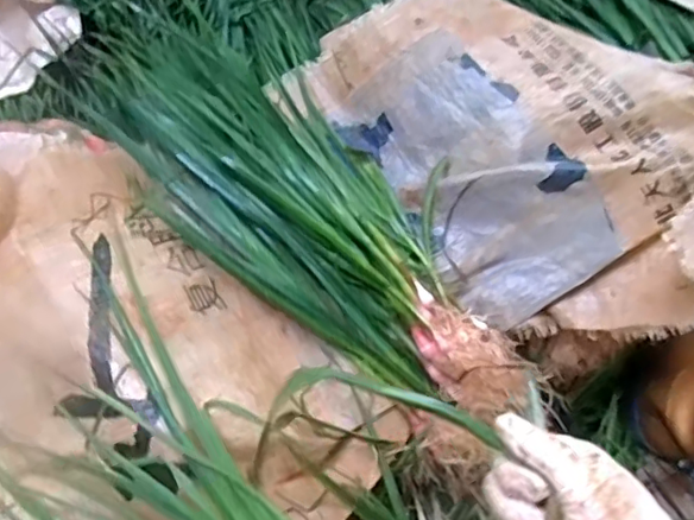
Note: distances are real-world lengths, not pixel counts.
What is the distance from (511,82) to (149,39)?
16.85 inches

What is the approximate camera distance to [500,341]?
2.222ft

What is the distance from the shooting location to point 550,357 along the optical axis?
72.7 centimetres

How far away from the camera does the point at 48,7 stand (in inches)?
32.14

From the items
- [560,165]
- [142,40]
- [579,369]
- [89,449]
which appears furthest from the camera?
[142,40]

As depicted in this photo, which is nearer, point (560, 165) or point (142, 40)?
point (560, 165)

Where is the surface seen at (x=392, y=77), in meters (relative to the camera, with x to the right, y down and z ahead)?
(0.048, -0.193, 0.728)

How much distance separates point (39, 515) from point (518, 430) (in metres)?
0.41

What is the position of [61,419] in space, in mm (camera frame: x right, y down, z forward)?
(-238, 133, 571)

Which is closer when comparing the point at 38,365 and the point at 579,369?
the point at 38,365

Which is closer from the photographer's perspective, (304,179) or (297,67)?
(304,179)

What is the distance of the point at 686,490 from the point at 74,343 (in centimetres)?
67.5

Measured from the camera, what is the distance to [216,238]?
665mm

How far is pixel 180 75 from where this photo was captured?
75.2cm

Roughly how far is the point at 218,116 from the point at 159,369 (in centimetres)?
28.5

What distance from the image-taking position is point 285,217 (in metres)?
0.67

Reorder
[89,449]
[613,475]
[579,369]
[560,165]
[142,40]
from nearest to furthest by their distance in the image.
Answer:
1. [613,475]
2. [89,449]
3. [560,165]
4. [579,369]
5. [142,40]

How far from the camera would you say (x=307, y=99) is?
764mm

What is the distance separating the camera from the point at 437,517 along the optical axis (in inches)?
27.21

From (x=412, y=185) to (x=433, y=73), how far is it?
0.12 metres

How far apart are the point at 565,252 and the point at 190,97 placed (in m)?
0.42

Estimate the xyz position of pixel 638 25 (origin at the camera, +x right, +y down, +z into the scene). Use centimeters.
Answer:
(36.3, -29.2, 85.7)

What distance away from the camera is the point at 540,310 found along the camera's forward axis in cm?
67.7
